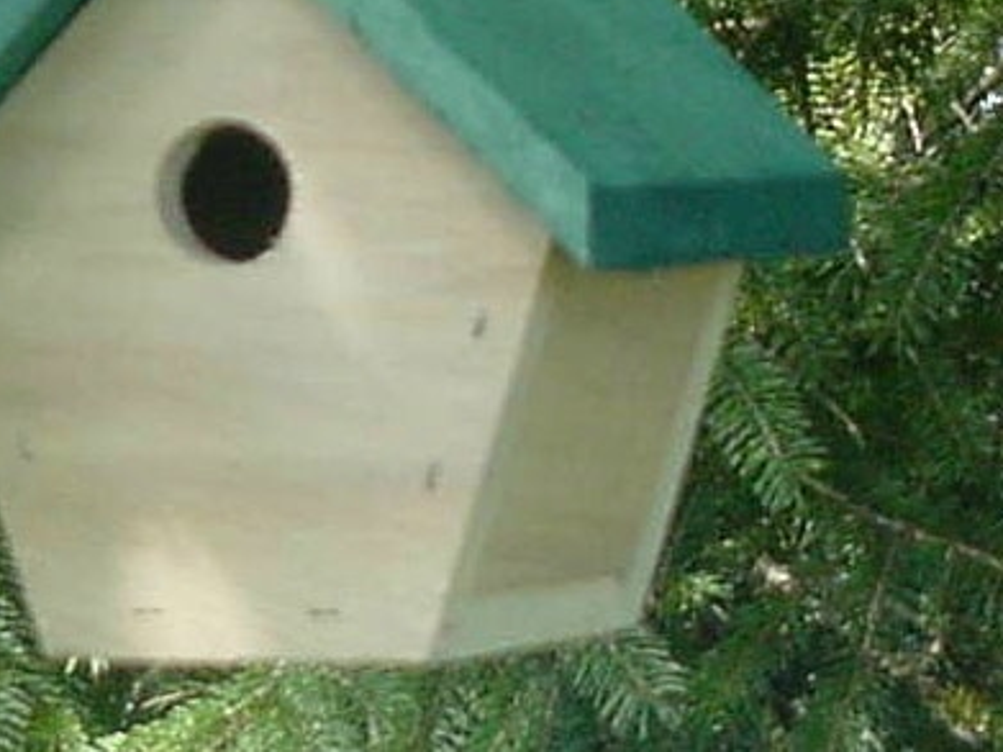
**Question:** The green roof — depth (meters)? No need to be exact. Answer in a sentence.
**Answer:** The green roof sits about 1.2 m away.

